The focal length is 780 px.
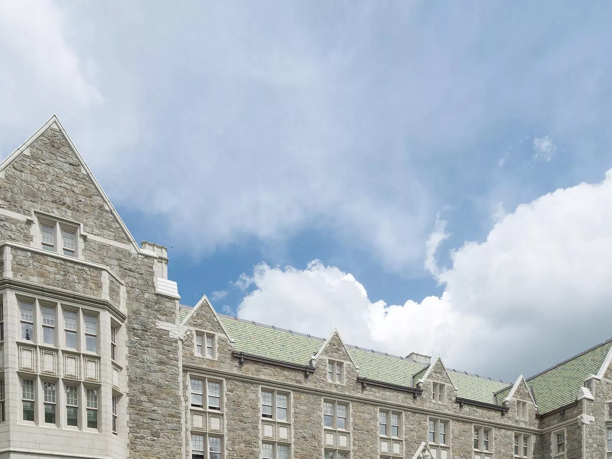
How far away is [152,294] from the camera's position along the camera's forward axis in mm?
32194

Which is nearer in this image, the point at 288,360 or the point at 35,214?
the point at 35,214

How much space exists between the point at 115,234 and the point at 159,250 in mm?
4476

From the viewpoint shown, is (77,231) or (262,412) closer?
(77,231)

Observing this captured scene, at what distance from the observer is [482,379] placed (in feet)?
171

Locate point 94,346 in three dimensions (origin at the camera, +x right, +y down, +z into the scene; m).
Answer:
(-7.77, 4.32, 28.65)

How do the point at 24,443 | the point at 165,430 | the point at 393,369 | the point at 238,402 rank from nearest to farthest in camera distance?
1. the point at 24,443
2. the point at 165,430
3. the point at 238,402
4. the point at 393,369

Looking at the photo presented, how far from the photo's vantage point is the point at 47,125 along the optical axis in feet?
102

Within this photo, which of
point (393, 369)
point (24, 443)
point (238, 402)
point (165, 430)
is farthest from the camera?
point (393, 369)

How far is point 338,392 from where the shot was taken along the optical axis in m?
41.2

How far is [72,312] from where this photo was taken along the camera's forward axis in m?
28.4

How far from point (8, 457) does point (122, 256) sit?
9273mm

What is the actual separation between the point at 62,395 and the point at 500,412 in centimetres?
2941

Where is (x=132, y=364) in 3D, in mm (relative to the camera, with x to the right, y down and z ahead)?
(-6809, 5290, 30527)

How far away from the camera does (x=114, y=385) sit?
2928cm

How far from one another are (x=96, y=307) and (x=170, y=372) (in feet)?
15.2

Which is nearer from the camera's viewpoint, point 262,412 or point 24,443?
point 24,443

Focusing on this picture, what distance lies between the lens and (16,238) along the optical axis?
29.2 meters

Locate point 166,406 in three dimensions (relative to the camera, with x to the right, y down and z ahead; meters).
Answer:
(-5.56, 7.05, 30.95)

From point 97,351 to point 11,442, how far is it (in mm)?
4325

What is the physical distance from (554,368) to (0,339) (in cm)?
3872

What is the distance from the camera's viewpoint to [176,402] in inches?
1234

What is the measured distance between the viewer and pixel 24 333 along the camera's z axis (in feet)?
89.3
